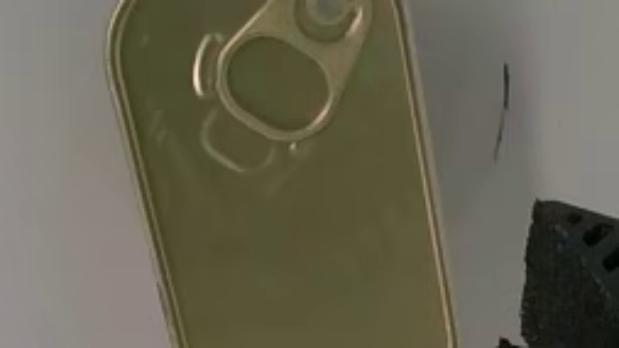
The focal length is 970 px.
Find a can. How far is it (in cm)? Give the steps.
Location: (263, 74)
Edges: (146, 221), (433, 167)
Size in the image = √((433 - 146)² + (221 - 167)²) = 292 px
Physical size ≈ 5.6 cm
Depth = focal length × physical size / size in the image = 970 × 5.6 / 292 = 18.6 cm
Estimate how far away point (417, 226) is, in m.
0.189
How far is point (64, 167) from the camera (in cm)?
23.2
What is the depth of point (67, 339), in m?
0.242
